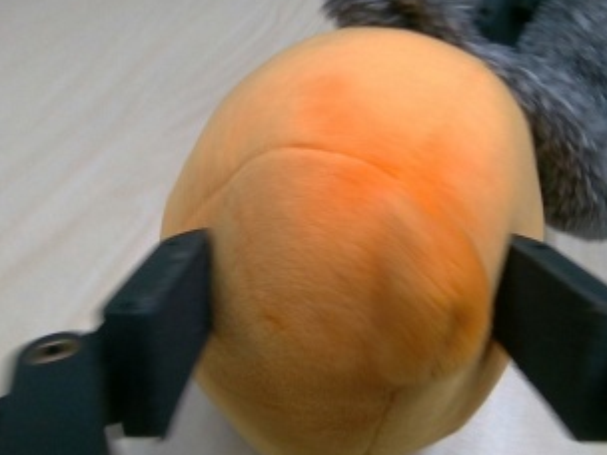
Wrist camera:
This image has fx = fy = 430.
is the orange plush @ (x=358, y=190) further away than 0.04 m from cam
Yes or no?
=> yes
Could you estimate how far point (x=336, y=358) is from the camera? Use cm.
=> Roughly 7.9 cm.
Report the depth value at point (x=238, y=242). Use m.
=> The camera is 0.085 m from point (x=238, y=242).
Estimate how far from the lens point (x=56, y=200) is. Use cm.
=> Depth: 23.0 cm.
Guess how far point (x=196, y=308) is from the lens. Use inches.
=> 3.3 in, roughly.
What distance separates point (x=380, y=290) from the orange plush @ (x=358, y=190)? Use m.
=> They're about 0.018 m apart.
